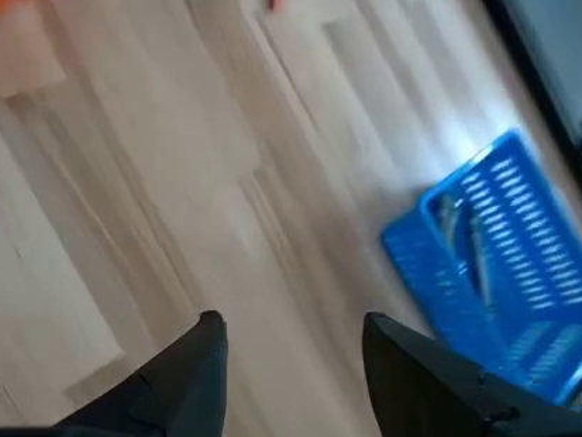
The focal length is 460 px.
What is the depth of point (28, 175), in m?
0.230
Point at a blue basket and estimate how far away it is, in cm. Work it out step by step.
Location: (534, 331)
Edge pixels: (437, 330), (578, 242)
Size in pixels = sqrt((578 - 437)**2 + (330 - 242)**2) = 166 px
Real size ~ 11.6 cm
Distance from the camera = focal length * real size / size in pixels = 460 * 11.6 / 166 = 32.1 cm
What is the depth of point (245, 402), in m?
0.255
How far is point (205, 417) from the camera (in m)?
0.077
